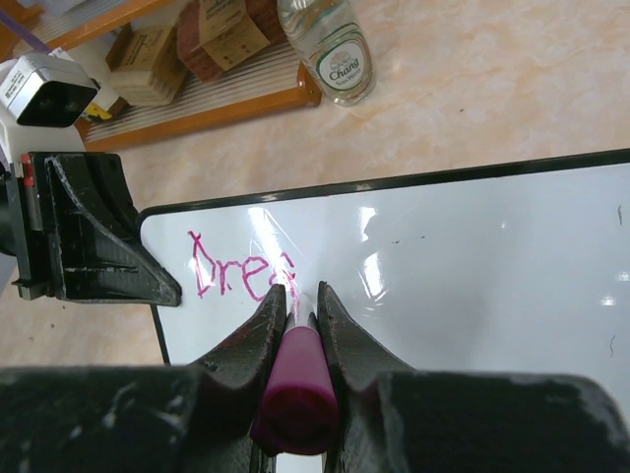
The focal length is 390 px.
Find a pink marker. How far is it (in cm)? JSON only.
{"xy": [293, 394], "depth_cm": 6.9}
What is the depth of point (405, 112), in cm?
38.9
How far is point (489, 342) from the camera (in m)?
0.188
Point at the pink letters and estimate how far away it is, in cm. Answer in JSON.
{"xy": [245, 276], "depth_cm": 23.8}
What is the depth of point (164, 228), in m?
0.254
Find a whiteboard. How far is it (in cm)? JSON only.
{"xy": [472, 266], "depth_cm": 18.4}
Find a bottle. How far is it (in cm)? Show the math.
Position in the image: (330, 44)
Opposite edges: (300, 59), (361, 31)
Size in the image = √((361 - 300)² + (59 - 31)²) = 67 px
True size ≈ 6.3 cm
Depth = focal length · true size / size in the image = 390 · 6.3 / 67 = 36.7 cm
